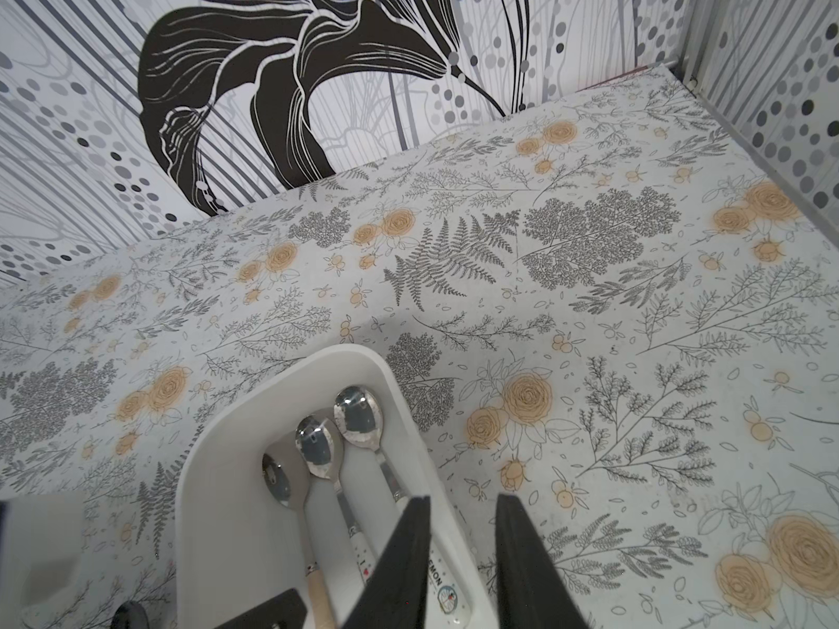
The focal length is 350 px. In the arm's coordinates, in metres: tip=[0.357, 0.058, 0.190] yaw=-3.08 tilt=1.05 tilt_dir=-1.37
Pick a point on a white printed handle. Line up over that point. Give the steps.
White printed handle: at (448, 593)
Spot straight below the gripper: (521, 540)
Offset right in the image ~ -0.049 m
Offset up in the image ~ -0.028 m
Image right, in the arm's axes = (cos(yaw), sin(yaw)) = (cos(-3.08), sin(-3.08)) = (-0.998, -0.062)
Image up, in the arm's axes = (-sin(yaw), cos(yaw)) = (0.062, -0.998)
Move = offset right * image right + offset up * image up = -0.049 * (-0.998, -0.062) + (-0.028) * (0.062, -0.998) = (0.047, 0.031) m
New position = tip + move = (0.357, 0.058) + (0.047, 0.031) = (0.404, 0.089) m
Length of the move = sqrt(0.047**2 + 0.031**2) = 0.056 m
Lined up already (within 0.02 m)? 0.056 >= 0.02, so no
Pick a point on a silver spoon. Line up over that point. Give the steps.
Silver spoon: at (357, 407)
Spot straight below the gripper: (521, 540)
Offset right in the image ~ -0.124 m
Offset up in the image ~ 0.085 m
Image right, in the arm's axes = (cos(yaw), sin(yaw)) = (cos(-3.08), sin(-3.08)) = (-0.998, -0.062)
Image up, in the arm's axes = (-sin(yaw), cos(yaw)) = (0.062, -0.998)
Move = offset right * image right + offset up * image up = -0.124 * (-0.998, -0.062) + 0.085 * (0.062, -0.998) = (0.129, -0.077) m
New position = tip + move = (0.357, 0.058) + (0.129, -0.077) = (0.486, -0.019) m
Length of the move = sqrt(0.129**2 + (-0.077)**2) = 0.150 m
Lined up already (within 0.02 m)? 0.150 >= 0.02, so no
